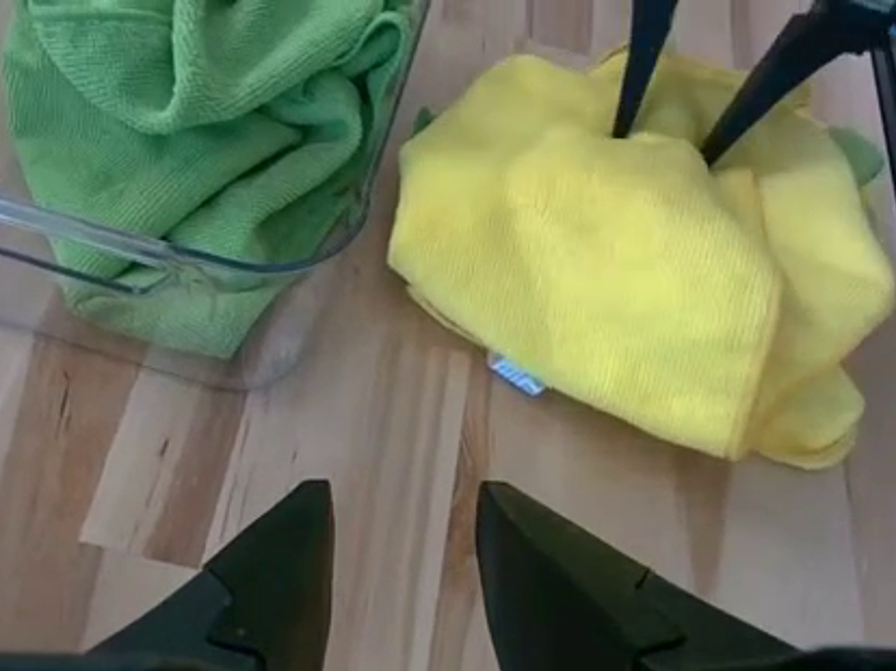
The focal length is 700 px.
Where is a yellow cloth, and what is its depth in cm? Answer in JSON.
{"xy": [674, 282], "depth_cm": 25.0}
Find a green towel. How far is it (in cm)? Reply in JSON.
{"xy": [198, 107], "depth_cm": 24.7}
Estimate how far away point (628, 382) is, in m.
0.264
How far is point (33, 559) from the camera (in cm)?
24.1
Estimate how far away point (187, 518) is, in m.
0.255
